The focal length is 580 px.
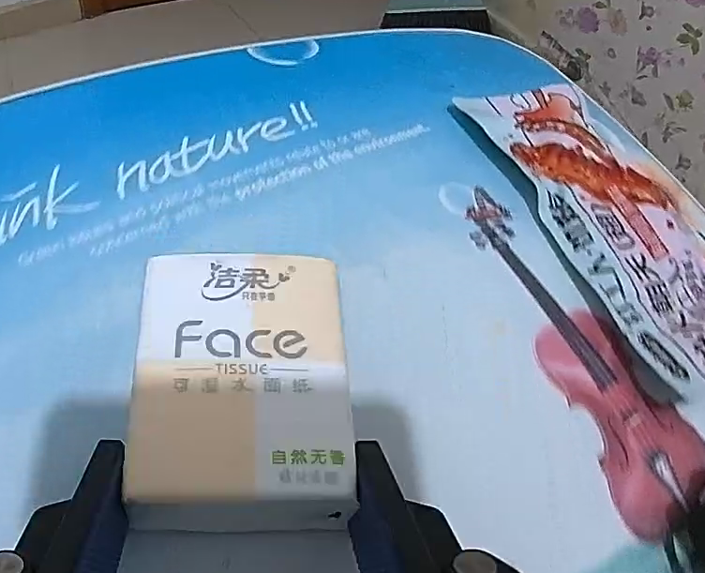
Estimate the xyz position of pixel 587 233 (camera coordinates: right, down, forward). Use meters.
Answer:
(0.082, -0.019, 0.188)

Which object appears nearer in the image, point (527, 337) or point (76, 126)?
point (527, 337)

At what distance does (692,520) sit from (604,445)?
3.4 centimetres

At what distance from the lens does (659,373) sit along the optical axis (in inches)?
5.87

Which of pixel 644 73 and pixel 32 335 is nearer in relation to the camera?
pixel 32 335

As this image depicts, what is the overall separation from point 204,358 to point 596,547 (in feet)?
0.353

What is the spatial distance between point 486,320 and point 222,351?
8.2 centimetres

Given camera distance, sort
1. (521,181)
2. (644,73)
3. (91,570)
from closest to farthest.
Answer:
(91,570) < (521,181) < (644,73)

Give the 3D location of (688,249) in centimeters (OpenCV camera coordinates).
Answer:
(12.6, -1.4, 18.8)

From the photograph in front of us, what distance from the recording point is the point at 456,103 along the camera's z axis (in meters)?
0.227

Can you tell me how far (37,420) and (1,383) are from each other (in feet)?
0.052

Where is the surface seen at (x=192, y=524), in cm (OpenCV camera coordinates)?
(-3.1, 4.8, 10.6)

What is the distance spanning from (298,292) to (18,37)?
1472 mm

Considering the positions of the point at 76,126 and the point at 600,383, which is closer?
the point at 600,383

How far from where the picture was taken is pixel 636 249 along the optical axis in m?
0.191

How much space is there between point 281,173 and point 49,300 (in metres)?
0.087

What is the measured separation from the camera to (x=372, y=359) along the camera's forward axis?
15.0cm

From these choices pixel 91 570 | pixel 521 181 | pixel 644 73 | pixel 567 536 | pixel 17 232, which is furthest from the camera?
pixel 644 73

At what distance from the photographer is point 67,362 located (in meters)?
0.133

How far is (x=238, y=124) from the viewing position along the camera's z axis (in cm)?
20.6

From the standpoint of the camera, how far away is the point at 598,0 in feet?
3.568

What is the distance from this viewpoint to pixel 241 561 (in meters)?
0.112

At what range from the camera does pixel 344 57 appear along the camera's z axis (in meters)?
0.251
